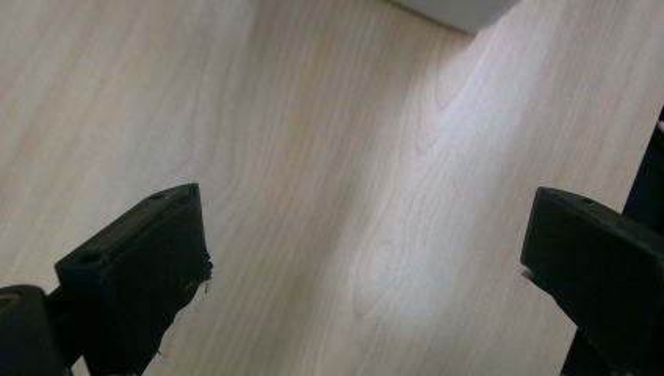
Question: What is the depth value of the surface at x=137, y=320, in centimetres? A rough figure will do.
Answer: 7 centimetres or so.

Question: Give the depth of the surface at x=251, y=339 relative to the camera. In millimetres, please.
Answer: The camera is 186 millimetres from the surface at x=251, y=339.

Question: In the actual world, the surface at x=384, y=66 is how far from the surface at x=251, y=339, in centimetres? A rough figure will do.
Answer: 17 centimetres or so.

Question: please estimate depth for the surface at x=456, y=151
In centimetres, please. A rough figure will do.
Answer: 19 centimetres from the camera.

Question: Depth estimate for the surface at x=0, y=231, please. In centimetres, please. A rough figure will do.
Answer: Around 18 centimetres.

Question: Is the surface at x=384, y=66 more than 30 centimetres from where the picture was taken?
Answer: No

